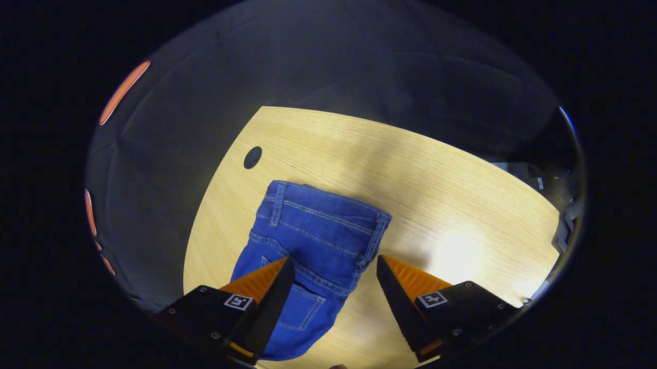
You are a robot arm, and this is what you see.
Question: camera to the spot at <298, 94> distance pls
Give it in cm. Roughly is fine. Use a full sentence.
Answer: In this image, the depth of the spot at <298, 94> is roughly 46 cm.

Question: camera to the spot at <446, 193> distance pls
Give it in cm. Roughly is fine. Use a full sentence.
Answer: In this image, the depth of the spot at <446, 193> is roughly 16 cm.

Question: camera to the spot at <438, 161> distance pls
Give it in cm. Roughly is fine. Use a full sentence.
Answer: In this image, the depth of the spot at <438, 161> is roughly 17 cm.

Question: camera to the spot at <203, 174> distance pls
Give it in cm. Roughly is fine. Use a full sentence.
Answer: In this image, the depth of the spot at <203, 174> is roughly 35 cm.

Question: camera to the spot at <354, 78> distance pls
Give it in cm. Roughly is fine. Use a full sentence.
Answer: In this image, the depth of the spot at <354, 78> is roughly 42 cm.

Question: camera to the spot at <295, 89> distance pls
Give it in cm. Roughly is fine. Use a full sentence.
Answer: In this image, the depth of the spot at <295, 89> is roughly 44 cm.

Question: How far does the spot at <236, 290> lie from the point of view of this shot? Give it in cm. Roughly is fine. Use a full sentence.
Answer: The camera sees the spot at <236, 290> at a depth of 8 cm.

